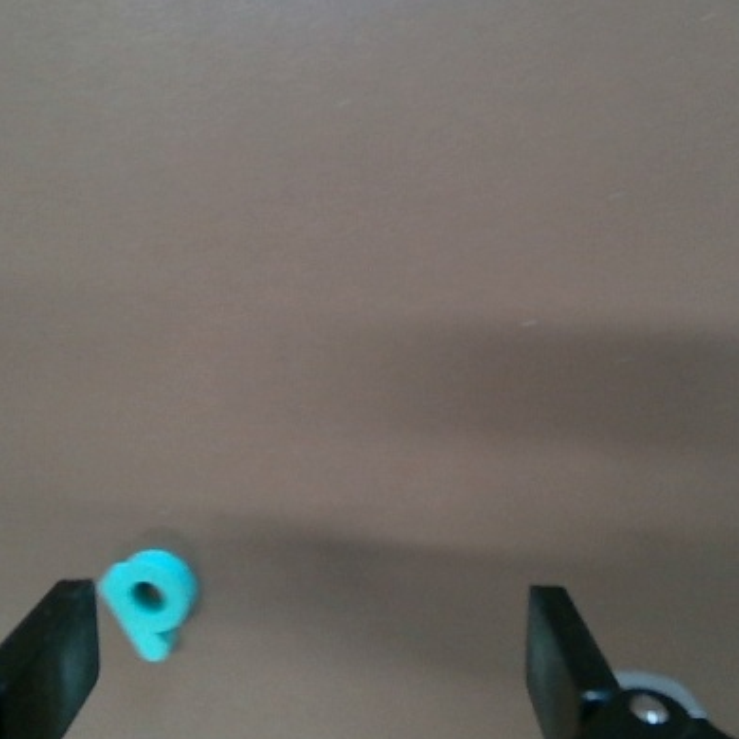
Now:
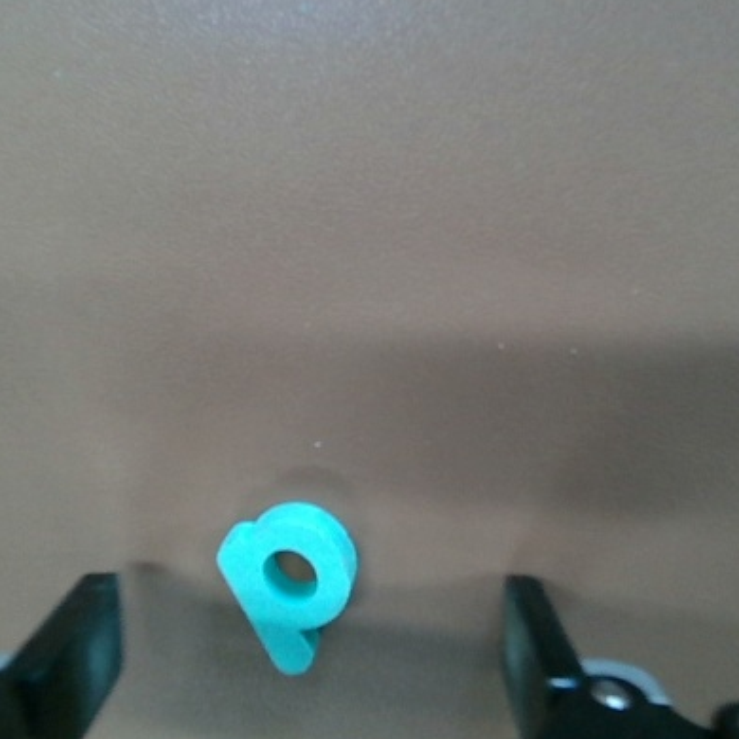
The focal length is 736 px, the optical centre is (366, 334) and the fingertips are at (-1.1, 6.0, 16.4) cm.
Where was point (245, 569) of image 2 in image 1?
[117, 593]
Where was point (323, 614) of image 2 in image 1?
[171, 623]
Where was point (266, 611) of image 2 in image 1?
[132, 620]
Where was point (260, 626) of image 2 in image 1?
[128, 629]
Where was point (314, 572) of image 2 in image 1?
[164, 596]
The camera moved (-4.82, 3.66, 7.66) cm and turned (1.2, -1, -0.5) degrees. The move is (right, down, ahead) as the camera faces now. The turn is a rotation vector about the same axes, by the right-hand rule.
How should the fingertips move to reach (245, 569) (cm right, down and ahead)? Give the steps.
In image 1: (117, 593)
Lens distortion: small
With the camera's turn undone = (117, 593) rotated by (-1.2, 1, 0.5) degrees = (127, 607)
Disparity in x = 127 - 245 = -118 px
Pixels from centre = 127 - 366 = -239 px
Depth = (focal length * move right - pixels from centre * move ahead) / disparity = (736 * (-4.82) - (-239) * 7.66) / (-118) = (-3547.52 - (-1830.74)) / (-118) = -1716.78 / (-118) = 14.5 cm
Right of the camera = (x - centre x) * depth / focal length = (245 - 366) * 14.5 / 736 = -2.4 cm
Down from the camera = (y - centre y) * depth / focal length = (569 - 334) * 14.5 / 736 = 4.6 cm
From the fingertips = (right, down, depth) - fingertips = (-2.4, 4.6, 14.5) - (-1.1, 6.0, 16.4) = (-1.3, -1.4, -1.9) cm
Is that point where the fingertips would close? maybe
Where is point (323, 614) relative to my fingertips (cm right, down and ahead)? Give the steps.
In image 1: (171, 623)
Lens distortion: small
With the camera's turn undone = (171, 623) rotated by (-1.2, 1, 0.5) degrees = (181, 638)
Disparity in x = 181 - 323 = -142 px
Pixels from centre = 181 - 366 = -185 px
Depth = (focal length * move right - pixels from centre * move ahead) / disparity = (736 * (-4.82) - (-185) * 7.66) / (-142) = (-3547.52 - (-1417.1)) / (-142) = -2130.42 / (-142) = 15.0 cm
Right of the camera = (x - centre x) * depth / focal length = (323 - 366) * 15.0 / 736 = -0.9 cm
Down from the camera = (y - centre y) * depth / focal length = (614 - 334) * 15.0 / 736 = 5.7 cm
From the fingertips = (right, down, depth) - fingertips = (-0.9, 5.7, 15.0) - (-1.1, 6.0, 16.4) = (0.2, -0.3, -1.4) cm
Is that point where the fingertips would close? yes
